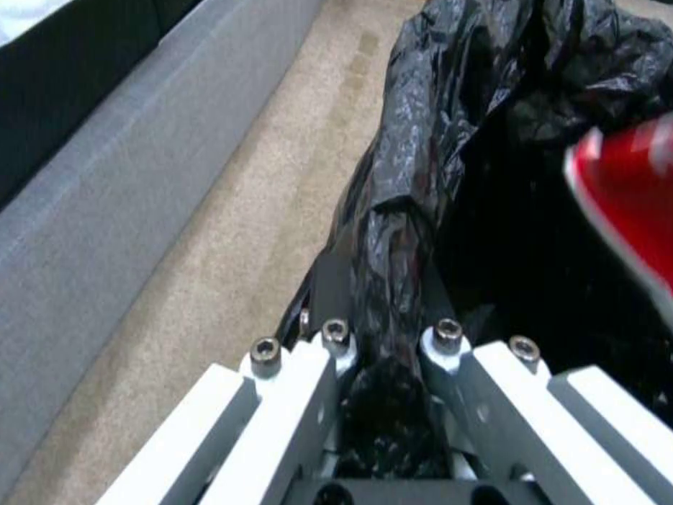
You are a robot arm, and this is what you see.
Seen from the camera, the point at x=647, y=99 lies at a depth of 0.148 metres.
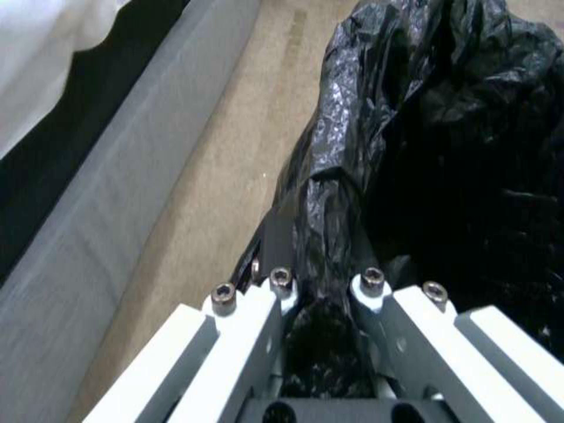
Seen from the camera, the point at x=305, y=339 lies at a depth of 0.093 metres.
